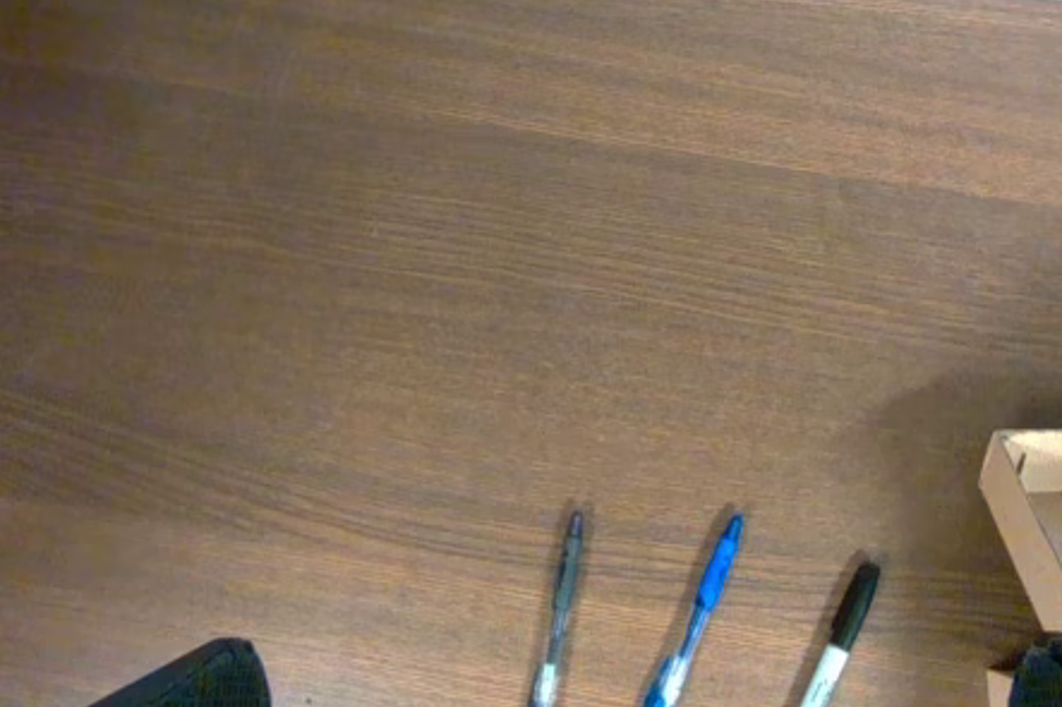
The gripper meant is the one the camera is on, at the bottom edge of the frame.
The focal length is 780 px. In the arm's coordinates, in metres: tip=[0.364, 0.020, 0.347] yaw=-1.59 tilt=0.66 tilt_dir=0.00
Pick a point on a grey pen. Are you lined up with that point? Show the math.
Grey pen: at (547, 674)
Going straight down, the gripper lands at: (653, 584)
Error right in the image ≈ -0.058 m
Error up in the image ≈ -0.050 m
Image right, in the arm's axes = (cos(yaw), sin(yaw)) = (cos(-1.59), sin(-1.59)) = (-0.019, -1.000)
Image up, in the arm's axes = (-sin(yaw), cos(yaw)) = (1.000, -0.019)
Move = error right × image right + error up × image up = -0.058 × (-0.019, -1.000) + (-0.050) × (1.000, -0.019) = (-0.049, 0.059) m
New position = tip + move = (0.364, 0.020) + (-0.049, 0.059) = (0.315, 0.079) m
Length of the move = √((-0.049)² + 0.059²) = 0.077 m
Lined up (within 0.02 m)? 0.077 ≥ 0.02, so no
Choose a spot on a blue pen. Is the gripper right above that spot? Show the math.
Blue pen: at (660, 701)
Going straight down, the gripper lands at: (653, 584)
Error right in the image ≈ 0.005 m
Error up in the image ≈ -0.063 m
Image right, in the arm's axes = (cos(yaw), sin(yaw)) = (cos(-1.59), sin(-1.59)) = (-0.019, -1.000)
Image up, in the arm's axes = (-sin(yaw), cos(yaw)) = (1.000, -0.019)
Move = error right × image right + error up × image up = 0.005 × (-0.019, -1.000) + (-0.063) × (1.000, -0.019) = (-0.063, -0.004) m
New position = tip + move = (0.364, 0.020) + (-0.063, -0.004) = (0.301, 0.016) m
Length of the move = √((-0.063)² + (-0.004)²) = 0.063 m
Lined up (within 0.02 m)? 0.063 ≥ 0.02, so no
